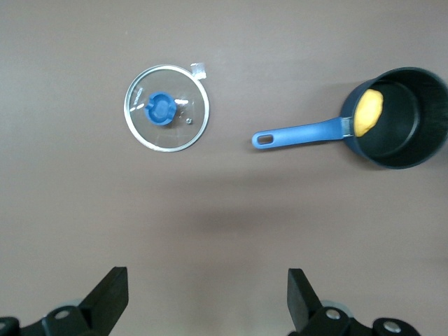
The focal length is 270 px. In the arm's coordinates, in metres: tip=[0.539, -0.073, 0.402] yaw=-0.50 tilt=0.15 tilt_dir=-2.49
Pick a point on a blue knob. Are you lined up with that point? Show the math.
Blue knob: pixel (161, 108)
Spot straight below the gripper: (232, 157)
Error right in the image ≈ -0.128 m
Error up in the image ≈ 0.103 m
Image right, in the arm's axes = (cos(yaw), sin(yaw)) = (cos(-0.50), sin(-0.50)) = (0.878, -0.479)
Image up, in the arm's axes = (-sin(yaw), cos(yaw)) = (0.479, 0.878)
Move = error right · image right + error up · image up = -0.128 · (0.878, -0.479) + 0.103 · (0.479, 0.878) = (-0.063, 0.152) m
Target = tip + move = (0.539, -0.073) + (-0.063, 0.152) = (0.476, 0.079) m
Distance to move = √((-0.063)² + 0.152²) = 0.165 m
Lined up (within 0.02 m)? 0.165 ≥ 0.02, so no
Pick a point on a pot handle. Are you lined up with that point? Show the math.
Pot handle: pixel (334, 129)
Spot straight below the gripper: (232, 157)
Error right in the image ≈ 0.179 m
Error up in the image ≈ 0.062 m
Image right, in the arm's axes = (cos(yaw), sin(yaw)) = (cos(-0.50), sin(-0.50)) = (0.878, -0.479)
Image up, in the arm's axes = (-sin(yaw), cos(yaw)) = (0.479, 0.878)
Move = error right · image right + error up · image up = 0.179 · (0.878, -0.479) + 0.062 · (0.479, 0.878) = (0.187, -0.031) m
Target = tip + move = (0.539, -0.073) + (0.187, -0.031) = (0.726, -0.104) m
Distance to move = √(0.187² + (-0.031)²) = 0.190 m
Lined up (within 0.02 m)? 0.190 ≥ 0.02, so no
